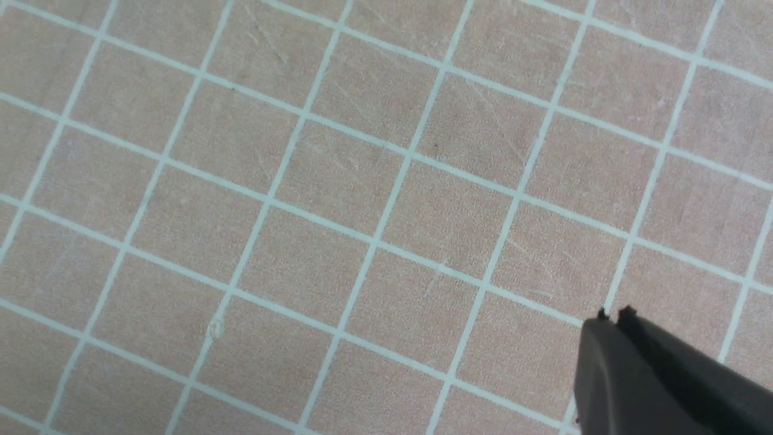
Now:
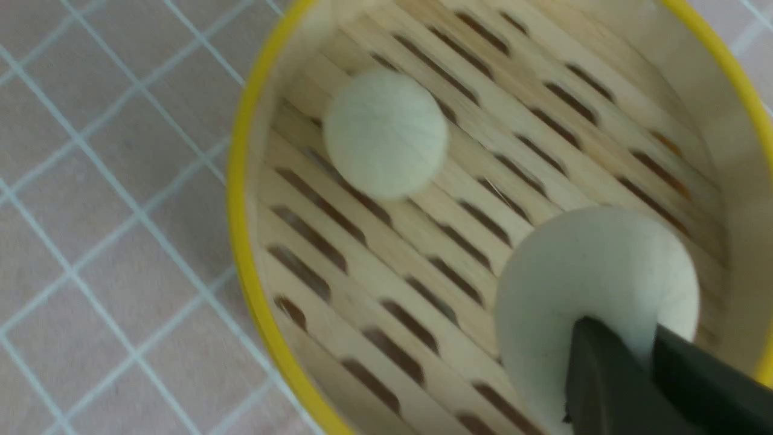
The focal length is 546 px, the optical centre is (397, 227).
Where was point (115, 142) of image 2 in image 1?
out of view
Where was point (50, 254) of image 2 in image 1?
out of view
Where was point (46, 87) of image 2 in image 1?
out of view
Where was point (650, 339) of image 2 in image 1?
on the gripper
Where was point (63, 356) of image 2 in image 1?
out of view
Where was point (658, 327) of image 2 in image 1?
on the gripper
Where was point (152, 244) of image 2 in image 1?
out of view
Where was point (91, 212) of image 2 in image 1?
out of view
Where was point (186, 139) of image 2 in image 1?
out of view
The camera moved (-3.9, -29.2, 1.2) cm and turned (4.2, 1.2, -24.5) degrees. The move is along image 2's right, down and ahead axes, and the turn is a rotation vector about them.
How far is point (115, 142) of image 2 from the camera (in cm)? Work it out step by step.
Match in image 1: out of view, so can't triangulate
Depth by eye ≈ 28.7 cm
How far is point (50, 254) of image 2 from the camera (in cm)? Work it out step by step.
Match in image 1: out of view, so can't triangulate
Depth by eye ≈ 27.3 cm
